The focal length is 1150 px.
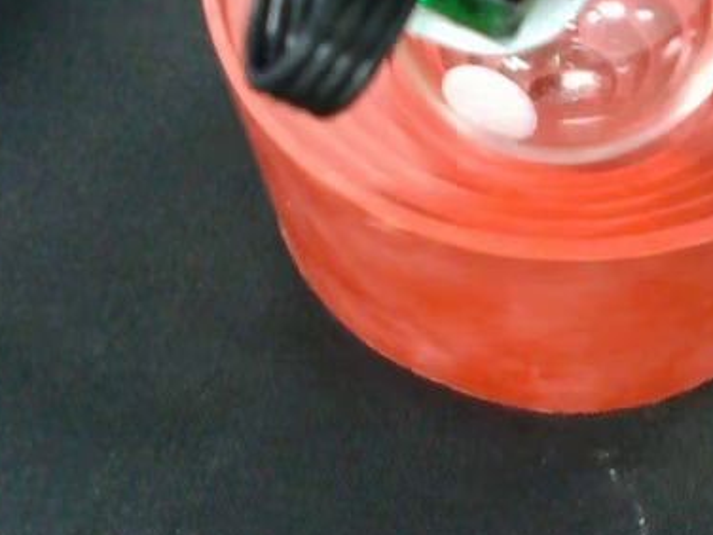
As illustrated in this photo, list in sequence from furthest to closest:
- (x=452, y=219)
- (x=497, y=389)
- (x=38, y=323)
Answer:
1. (x=38, y=323)
2. (x=497, y=389)
3. (x=452, y=219)

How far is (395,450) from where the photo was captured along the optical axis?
0.541ft

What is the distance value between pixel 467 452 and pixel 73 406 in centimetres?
5.8

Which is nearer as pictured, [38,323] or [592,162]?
[592,162]

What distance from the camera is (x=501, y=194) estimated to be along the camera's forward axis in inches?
5.39

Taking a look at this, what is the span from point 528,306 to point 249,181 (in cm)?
6.9

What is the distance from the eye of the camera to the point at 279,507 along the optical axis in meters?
0.164

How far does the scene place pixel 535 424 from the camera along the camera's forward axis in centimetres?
16.4

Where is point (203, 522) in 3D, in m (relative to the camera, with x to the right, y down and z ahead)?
(-0.021, 0.035, 0.164)

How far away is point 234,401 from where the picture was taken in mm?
172

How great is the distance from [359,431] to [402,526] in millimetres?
15

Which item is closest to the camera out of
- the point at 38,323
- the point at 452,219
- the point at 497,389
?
the point at 452,219

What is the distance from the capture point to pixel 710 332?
0.145m

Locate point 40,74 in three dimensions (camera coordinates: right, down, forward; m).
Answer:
(-0.053, -0.033, 0.202)

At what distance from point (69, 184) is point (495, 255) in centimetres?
9.2

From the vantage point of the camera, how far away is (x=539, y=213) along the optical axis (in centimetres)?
13.2

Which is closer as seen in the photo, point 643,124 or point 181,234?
point 643,124

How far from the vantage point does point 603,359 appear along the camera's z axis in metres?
0.147

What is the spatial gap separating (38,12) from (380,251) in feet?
0.335

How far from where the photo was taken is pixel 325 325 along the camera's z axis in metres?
0.175

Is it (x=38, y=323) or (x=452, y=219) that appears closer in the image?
(x=452, y=219)

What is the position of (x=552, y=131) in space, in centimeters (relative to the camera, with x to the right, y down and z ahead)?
(2.4, -1.7, 14.1)

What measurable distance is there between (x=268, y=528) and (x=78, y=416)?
33mm
